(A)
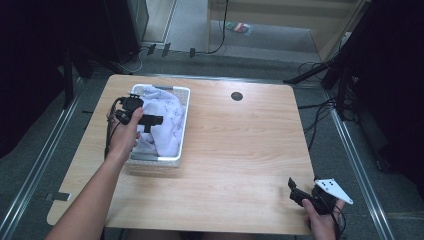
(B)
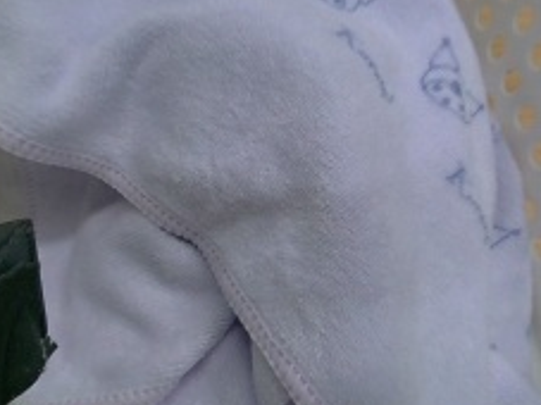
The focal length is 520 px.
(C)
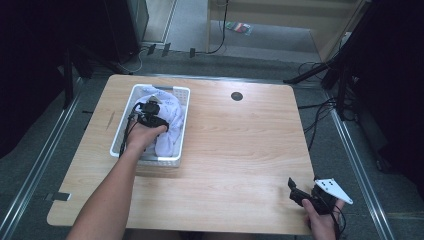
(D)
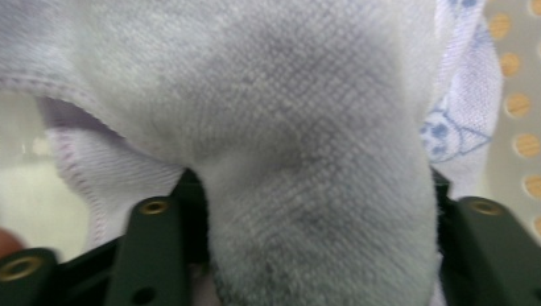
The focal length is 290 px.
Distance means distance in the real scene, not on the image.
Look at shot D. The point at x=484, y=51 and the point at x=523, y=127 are 32 mm apart.
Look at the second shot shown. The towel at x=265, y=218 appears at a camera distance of 135 mm.
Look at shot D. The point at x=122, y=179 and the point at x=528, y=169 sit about 144 mm from each other.
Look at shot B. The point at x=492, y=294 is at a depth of 202 mm.
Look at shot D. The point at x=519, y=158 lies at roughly 108 mm from the camera.
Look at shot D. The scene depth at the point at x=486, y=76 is 99 mm.
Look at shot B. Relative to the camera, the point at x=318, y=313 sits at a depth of 125 mm.
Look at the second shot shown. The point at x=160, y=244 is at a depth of 152 mm.
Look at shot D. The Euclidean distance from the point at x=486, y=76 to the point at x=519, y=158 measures 36 mm.
